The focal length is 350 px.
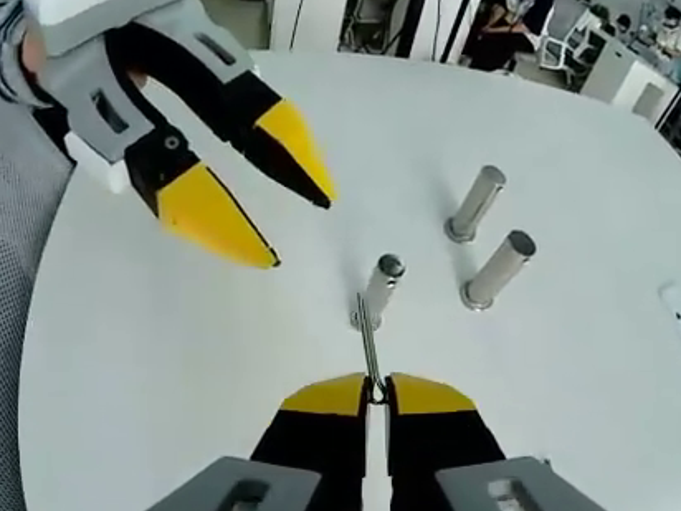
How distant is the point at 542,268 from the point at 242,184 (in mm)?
256

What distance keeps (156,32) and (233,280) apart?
151mm

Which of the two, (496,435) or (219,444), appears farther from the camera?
(496,435)

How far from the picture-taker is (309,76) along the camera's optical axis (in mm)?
381

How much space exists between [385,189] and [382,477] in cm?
21.5

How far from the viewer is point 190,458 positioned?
0.489ft

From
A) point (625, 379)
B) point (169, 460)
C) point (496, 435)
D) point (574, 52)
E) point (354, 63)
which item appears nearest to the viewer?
point (169, 460)

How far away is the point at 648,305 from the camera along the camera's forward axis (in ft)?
0.827

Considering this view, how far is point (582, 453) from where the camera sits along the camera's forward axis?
169mm

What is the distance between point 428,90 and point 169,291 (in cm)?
38.6

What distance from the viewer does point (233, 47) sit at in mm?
133

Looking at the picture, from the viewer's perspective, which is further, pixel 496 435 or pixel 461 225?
pixel 461 225

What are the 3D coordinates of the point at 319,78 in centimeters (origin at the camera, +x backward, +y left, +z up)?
(-38.1, 2.7, 21.0)

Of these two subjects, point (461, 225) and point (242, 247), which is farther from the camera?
point (461, 225)

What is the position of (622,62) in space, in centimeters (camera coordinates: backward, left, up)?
(-193.5, -244.4, 161.4)

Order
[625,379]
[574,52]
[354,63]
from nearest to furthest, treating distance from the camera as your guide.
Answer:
[625,379]
[354,63]
[574,52]

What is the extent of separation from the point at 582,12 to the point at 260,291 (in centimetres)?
269.8

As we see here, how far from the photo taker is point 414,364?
0.657ft

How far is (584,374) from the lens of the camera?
0.673ft

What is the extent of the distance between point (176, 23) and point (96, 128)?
0.210 ft

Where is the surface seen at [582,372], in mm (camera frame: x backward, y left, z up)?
(-206, -178, -93)

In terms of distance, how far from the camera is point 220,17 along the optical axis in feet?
7.531

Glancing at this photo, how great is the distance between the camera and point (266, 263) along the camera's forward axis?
12.2 centimetres
